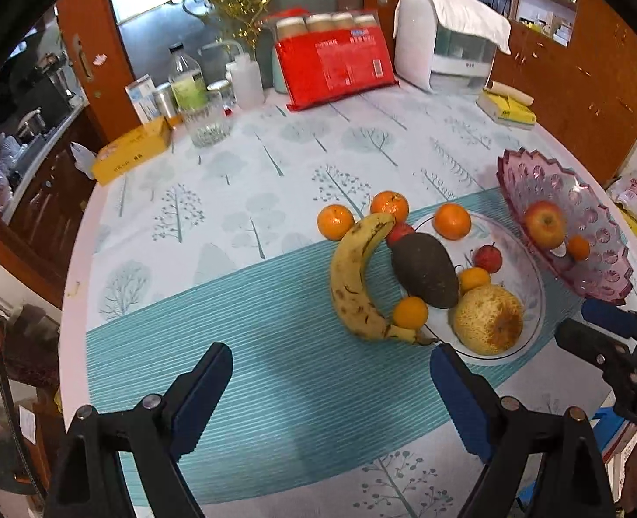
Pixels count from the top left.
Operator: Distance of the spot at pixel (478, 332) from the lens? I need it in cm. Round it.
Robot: 19 centimetres
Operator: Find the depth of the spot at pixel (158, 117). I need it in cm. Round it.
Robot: 47 centimetres
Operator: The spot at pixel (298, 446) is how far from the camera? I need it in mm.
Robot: 192 millimetres
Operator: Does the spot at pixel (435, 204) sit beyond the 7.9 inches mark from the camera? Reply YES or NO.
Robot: YES
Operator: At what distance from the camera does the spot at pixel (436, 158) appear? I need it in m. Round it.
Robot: 0.39 metres
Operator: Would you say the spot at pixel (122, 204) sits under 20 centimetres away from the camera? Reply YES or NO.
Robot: NO
